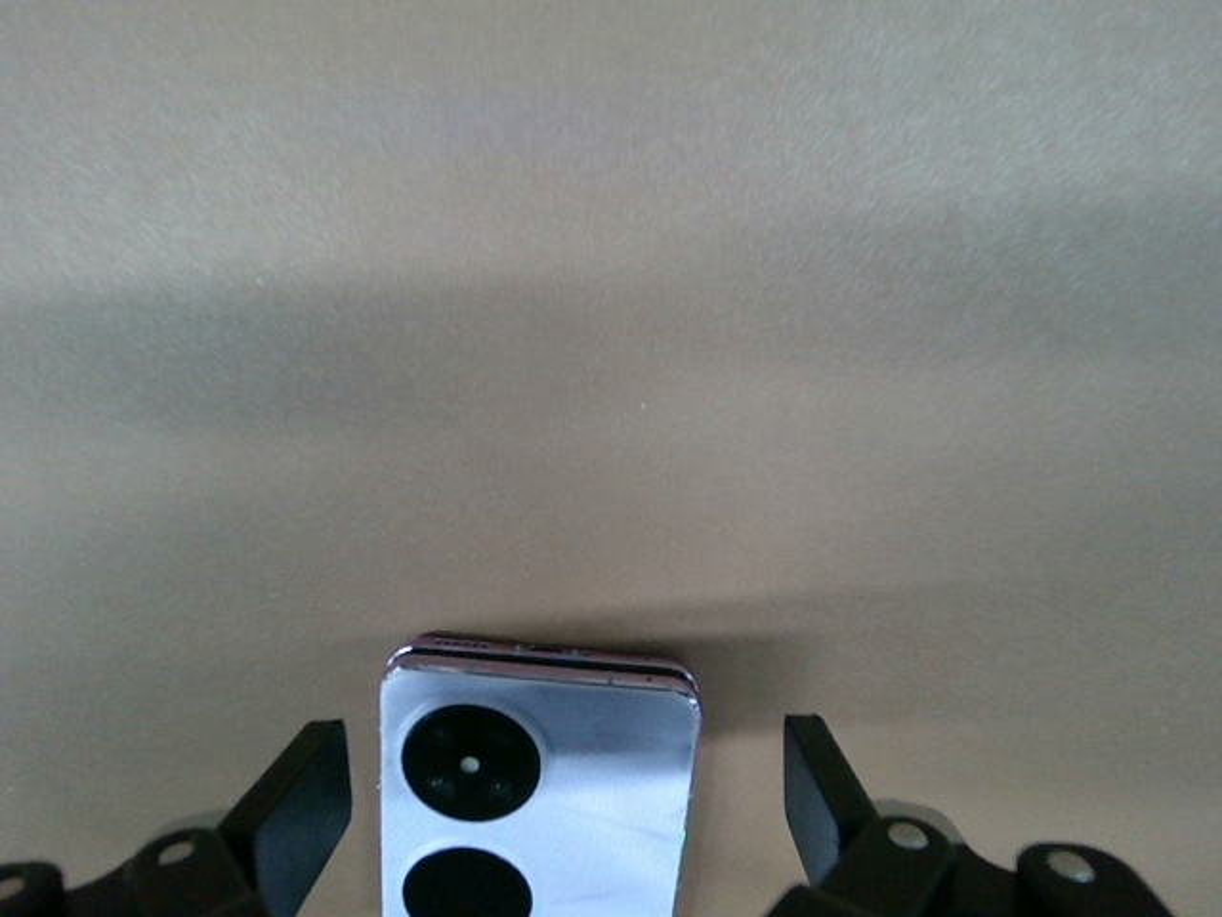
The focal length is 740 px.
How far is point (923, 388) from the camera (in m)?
0.16
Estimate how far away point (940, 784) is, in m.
0.19
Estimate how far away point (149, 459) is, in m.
0.17
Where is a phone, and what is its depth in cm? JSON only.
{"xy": [541, 763], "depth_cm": 16.6}
